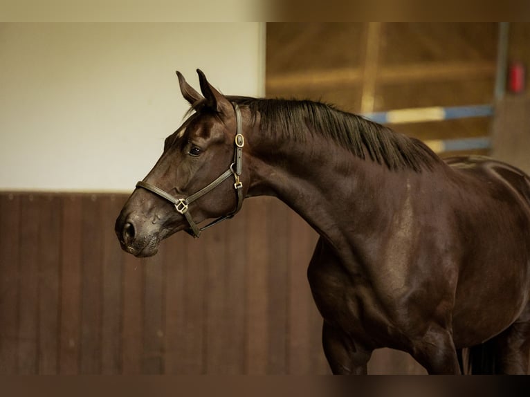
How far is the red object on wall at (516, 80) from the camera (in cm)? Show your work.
Edges: (517, 63), (516, 93)
Real span ≈ 13.0 cm
Span in pixels = √((517 - 516)² + (93 - 63)²) = 30 px
Focal length ≈ 3780 px
Distance from the camera = focal length · real span / span in pixels = 3780 · 13.0 / 30 = 1638.0 cm
